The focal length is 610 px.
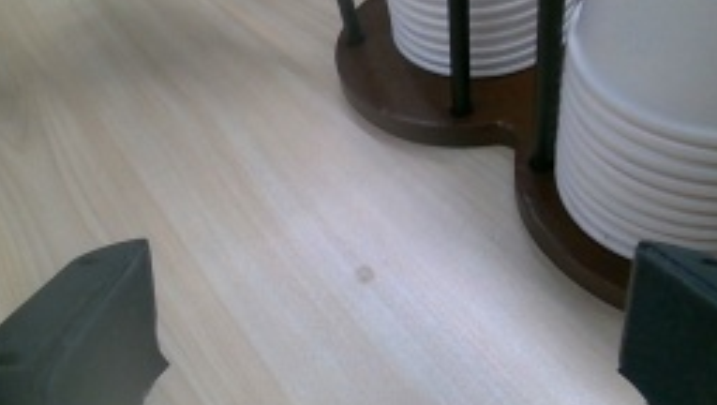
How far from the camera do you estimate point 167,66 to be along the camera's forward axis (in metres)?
0.297

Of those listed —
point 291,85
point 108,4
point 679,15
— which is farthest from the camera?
point 108,4

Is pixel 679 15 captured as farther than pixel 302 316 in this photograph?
No

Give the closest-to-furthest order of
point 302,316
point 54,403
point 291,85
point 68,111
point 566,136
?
point 54,403
point 566,136
point 302,316
point 291,85
point 68,111

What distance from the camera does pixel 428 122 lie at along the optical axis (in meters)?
0.223

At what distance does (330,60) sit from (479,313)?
14.1 centimetres

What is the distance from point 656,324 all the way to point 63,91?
0.966 ft

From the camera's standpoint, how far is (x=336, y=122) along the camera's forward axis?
0.814 feet

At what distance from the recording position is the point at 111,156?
262 millimetres

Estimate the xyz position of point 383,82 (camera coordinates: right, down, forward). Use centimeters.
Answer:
(1.0, -4.6, 24.0)

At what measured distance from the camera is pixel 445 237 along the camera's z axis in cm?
20.2

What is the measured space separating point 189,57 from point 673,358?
26.3cm

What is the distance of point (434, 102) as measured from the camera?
228mm

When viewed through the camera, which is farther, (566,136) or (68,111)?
(68,111)

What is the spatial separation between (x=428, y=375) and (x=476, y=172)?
7.7 centimetres

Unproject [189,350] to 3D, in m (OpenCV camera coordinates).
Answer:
(-0.055, 0.048, 0.194)

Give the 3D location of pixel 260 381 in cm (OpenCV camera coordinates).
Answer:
(-3.0, 5.5, 18.2)

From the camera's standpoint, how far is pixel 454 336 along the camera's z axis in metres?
0.180

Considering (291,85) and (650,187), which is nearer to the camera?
(650,187)

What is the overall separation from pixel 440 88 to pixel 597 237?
0.280 ft

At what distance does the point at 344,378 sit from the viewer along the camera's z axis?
0.585ft

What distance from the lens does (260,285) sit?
20.5 centimetres

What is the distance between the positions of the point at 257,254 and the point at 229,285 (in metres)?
0.015
